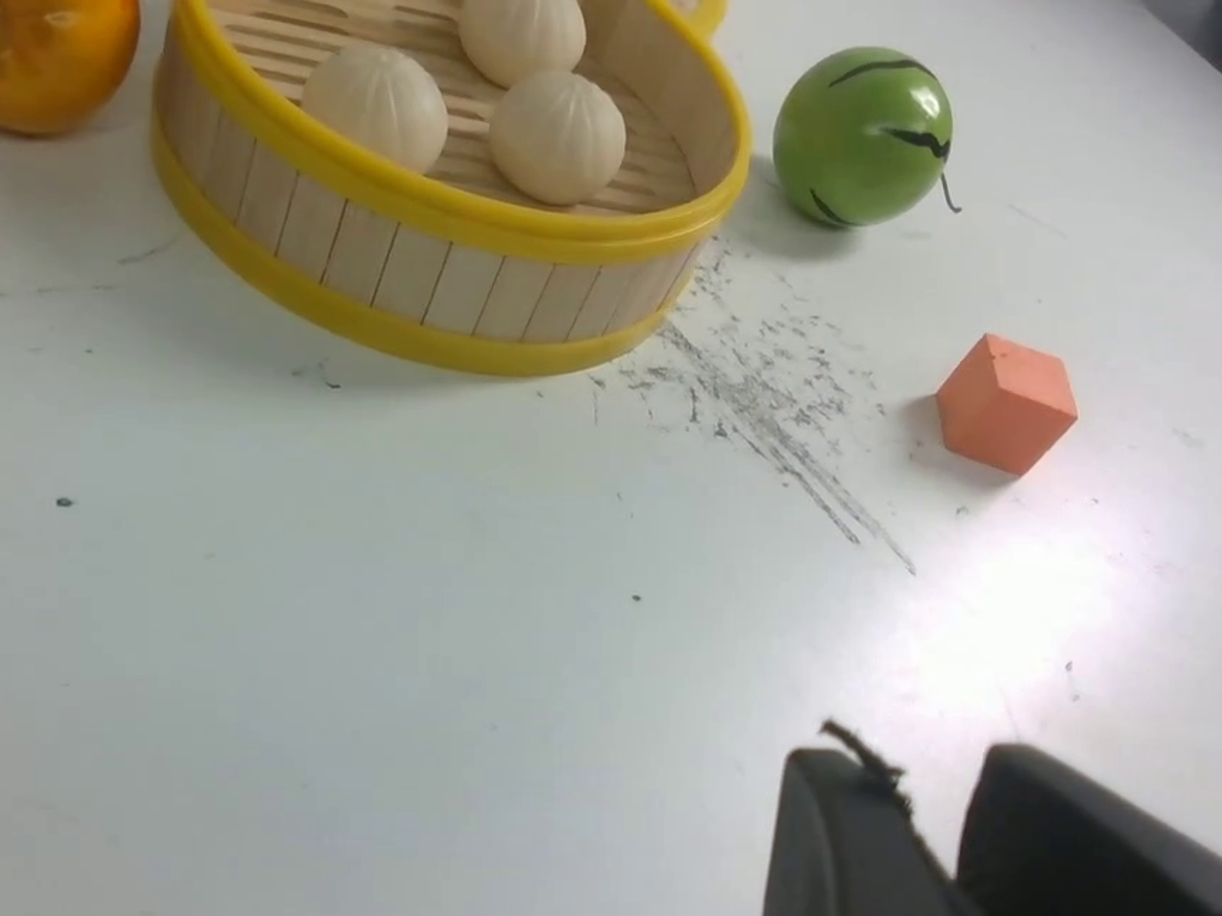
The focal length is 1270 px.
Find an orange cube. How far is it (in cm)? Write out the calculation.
Position in the image: (1004, 396)
Endpoints: (986, 463), (1027, 349)
Span in pixels = √((1027 − 986)² + (463 − 349)²) = 121 px
Real span ≈ 4.7 cm
Distance = focal length × real span ÷ span in pixels = 1270 × 4.7 ÷ 121 = 49.3 cm
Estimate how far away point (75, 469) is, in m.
0.373
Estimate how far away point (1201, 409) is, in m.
0.594
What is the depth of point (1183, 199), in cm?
73.8
